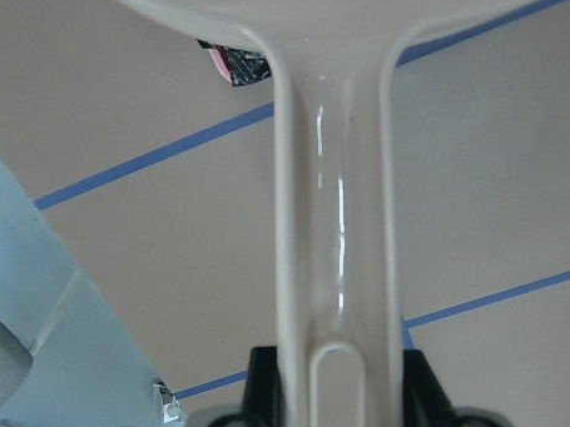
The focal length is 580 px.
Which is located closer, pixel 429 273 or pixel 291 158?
pixel 291 158

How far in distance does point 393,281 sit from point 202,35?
3.45 inches

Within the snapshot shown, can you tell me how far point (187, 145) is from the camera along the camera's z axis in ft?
1.477

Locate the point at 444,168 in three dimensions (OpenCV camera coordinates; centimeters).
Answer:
(12.3, -3.5, 45.0)

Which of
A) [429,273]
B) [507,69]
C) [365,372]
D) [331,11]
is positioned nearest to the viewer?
[365,372]

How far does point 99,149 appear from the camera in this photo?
454 mm

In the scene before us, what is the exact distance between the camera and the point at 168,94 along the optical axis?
0.434 metres

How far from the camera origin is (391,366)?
0.449 ft

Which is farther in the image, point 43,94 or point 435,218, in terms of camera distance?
point 435,218

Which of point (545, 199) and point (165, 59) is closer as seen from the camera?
point (165, 59)

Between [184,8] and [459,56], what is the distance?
29.9cm

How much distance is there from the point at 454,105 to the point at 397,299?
12.63 inches

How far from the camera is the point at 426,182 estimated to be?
1.493 feet

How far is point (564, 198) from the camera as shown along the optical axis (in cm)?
46.3

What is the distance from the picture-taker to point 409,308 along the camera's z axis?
0.513 metres

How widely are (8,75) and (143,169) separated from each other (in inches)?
4.55

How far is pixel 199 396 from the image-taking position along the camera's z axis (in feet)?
1.832

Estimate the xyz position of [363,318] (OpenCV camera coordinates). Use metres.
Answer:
(0.020, 0.027, 0.147)

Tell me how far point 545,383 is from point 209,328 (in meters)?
0.327

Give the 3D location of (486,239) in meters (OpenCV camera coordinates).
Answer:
(0.168, 0.022, 0.479)

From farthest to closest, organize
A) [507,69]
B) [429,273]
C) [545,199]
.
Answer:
1. [429,273]
2. [545,199]
3. [507,69]

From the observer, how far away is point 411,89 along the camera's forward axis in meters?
0.426

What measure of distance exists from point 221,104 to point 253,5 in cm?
26.7
